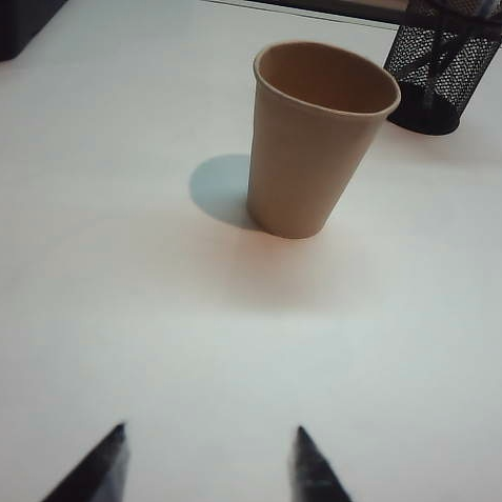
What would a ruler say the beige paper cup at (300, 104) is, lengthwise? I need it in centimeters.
10.5 centimeters.
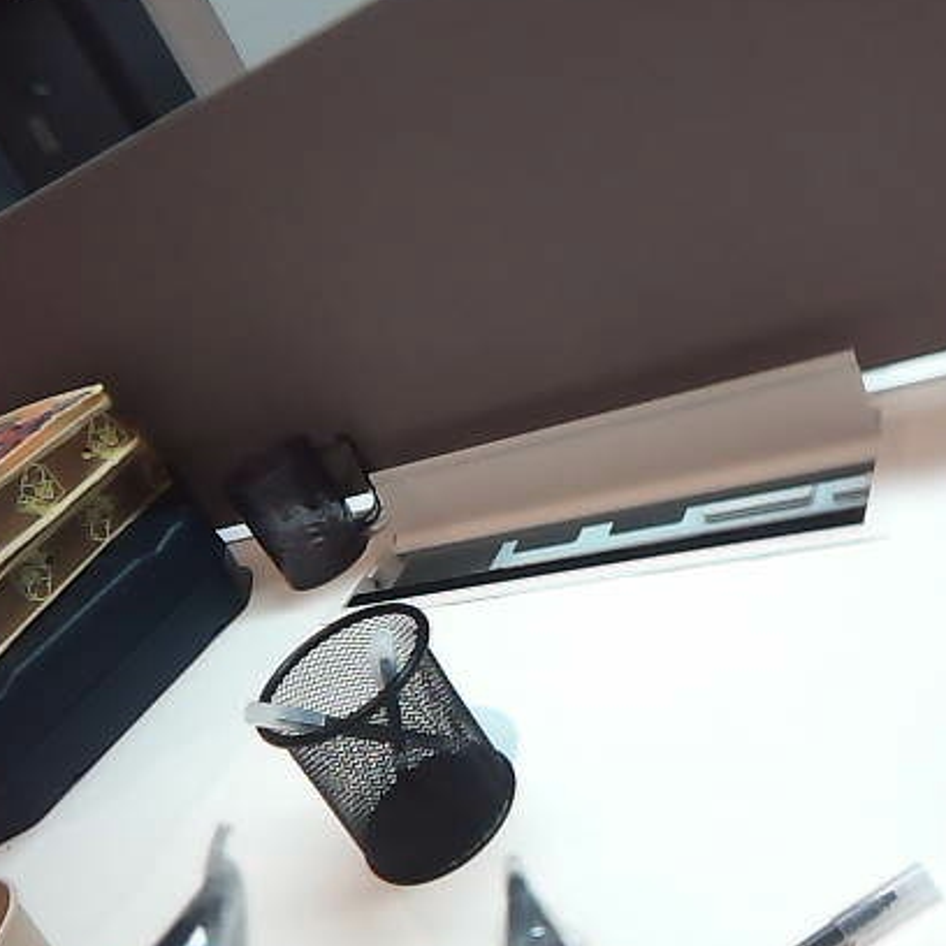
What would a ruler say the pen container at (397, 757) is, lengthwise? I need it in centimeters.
12.7 centimeters.
